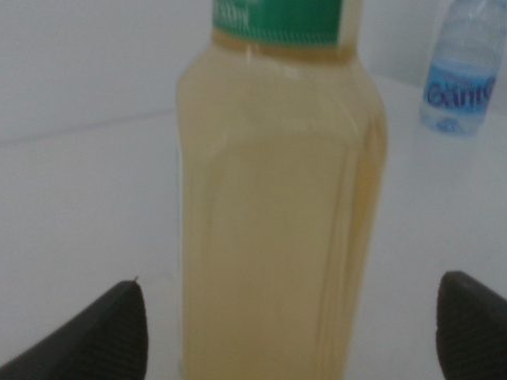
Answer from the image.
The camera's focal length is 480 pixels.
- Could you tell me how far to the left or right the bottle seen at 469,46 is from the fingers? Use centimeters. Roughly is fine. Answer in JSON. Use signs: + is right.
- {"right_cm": 18}
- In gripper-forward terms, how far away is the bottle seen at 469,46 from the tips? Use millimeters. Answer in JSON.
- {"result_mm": 360}
